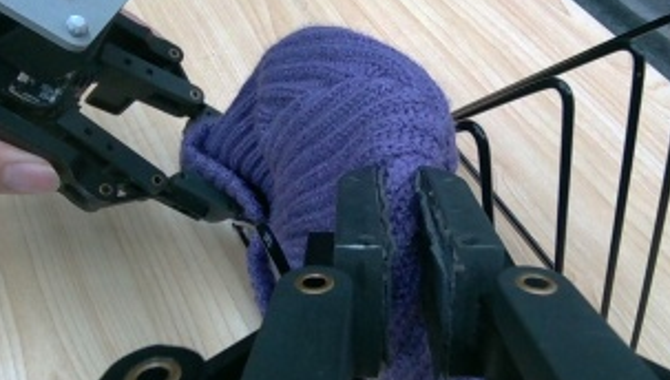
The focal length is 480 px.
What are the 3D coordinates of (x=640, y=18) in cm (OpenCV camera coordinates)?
(81.5, -45.7, 122.3)

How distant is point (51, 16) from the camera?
5.65 inches

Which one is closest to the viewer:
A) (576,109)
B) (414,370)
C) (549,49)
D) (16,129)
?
(414,370)

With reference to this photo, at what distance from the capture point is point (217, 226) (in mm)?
310

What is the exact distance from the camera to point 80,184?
0.636 feet

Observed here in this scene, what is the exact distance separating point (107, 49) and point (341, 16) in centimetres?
23.2

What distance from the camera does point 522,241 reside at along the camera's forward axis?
0.989 feet

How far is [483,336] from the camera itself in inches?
2.93

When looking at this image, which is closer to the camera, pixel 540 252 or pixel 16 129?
pixel 16 129

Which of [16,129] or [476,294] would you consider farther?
[16,129]

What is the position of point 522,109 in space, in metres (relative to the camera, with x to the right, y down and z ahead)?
(0.141, -0.061, 0.352)

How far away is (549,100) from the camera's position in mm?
357

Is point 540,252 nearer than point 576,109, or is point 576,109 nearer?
point 540,252

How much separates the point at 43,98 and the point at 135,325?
14.9cm

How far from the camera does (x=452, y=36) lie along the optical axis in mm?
388

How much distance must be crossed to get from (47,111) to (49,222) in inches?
5.97

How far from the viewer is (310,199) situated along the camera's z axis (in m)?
0.13

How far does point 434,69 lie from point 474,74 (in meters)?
0.03

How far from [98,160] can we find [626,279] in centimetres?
30.0

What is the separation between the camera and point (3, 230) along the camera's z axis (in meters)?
0.31

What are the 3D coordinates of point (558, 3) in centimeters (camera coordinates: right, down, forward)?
(19.7, -16.4, 40.7)

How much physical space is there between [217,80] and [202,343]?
0.634ft

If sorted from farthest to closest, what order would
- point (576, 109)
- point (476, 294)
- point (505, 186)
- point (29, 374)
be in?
point (576, 109) → point (505, 186) → point (29, 374) → point (476, 294)
